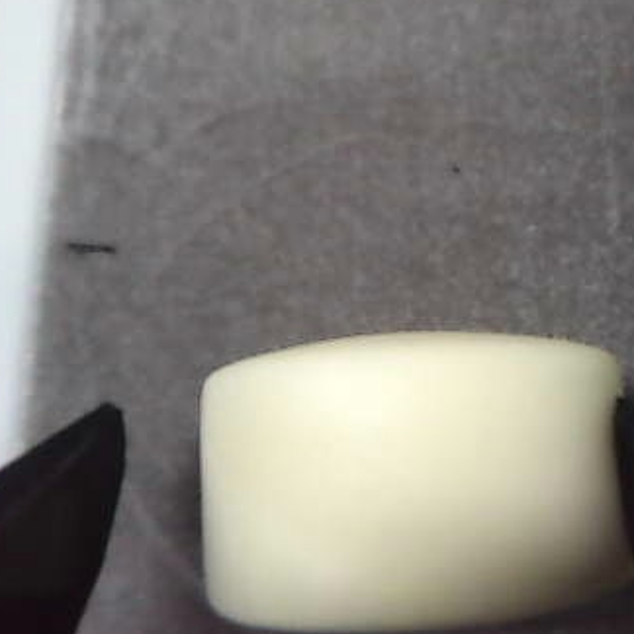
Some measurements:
Measured at the fingertips, my distance to the smooth cream-white oblong bun at [404, 482] is 2.1 cm.
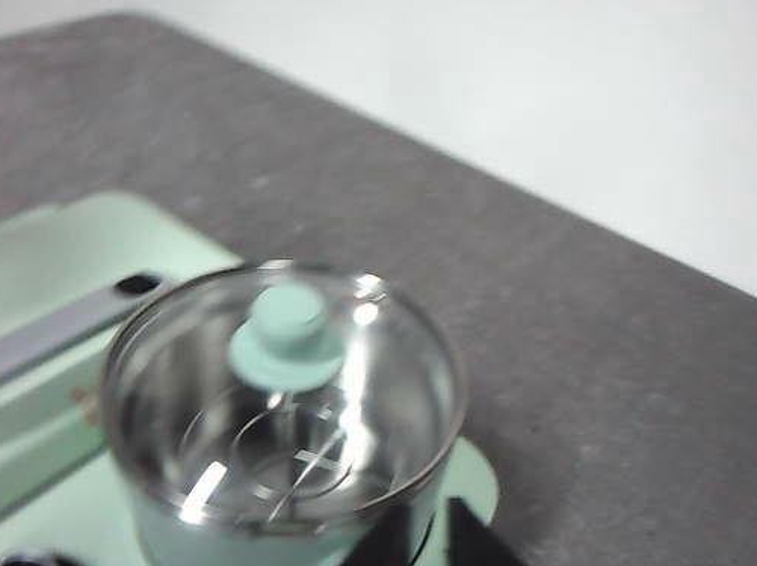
Measured at the fingertips, my distance to the pot at [298, 453] is 24.1 cm.
